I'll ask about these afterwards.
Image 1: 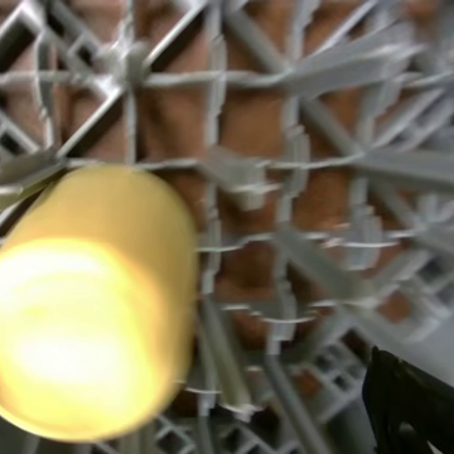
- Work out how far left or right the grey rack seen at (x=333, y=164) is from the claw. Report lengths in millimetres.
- Around 81 mm to the right.
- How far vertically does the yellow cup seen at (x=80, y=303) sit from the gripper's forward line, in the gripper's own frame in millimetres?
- A correction of 14 mm up.
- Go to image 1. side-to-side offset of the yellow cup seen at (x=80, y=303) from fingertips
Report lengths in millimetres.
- Roughly 20 mm to the left.
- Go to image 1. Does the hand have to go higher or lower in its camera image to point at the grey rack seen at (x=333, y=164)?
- Shift up, then it points at the grey rack seen at (x=333, y=164).
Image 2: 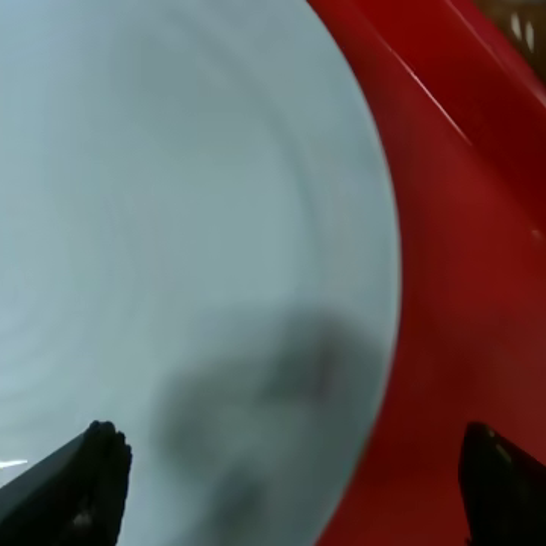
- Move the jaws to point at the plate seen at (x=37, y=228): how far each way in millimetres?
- About 58 mm to the left and 32 mm up.
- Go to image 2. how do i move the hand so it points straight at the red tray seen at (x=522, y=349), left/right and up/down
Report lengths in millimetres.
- That's 56 mm to the right and 3 mm up.
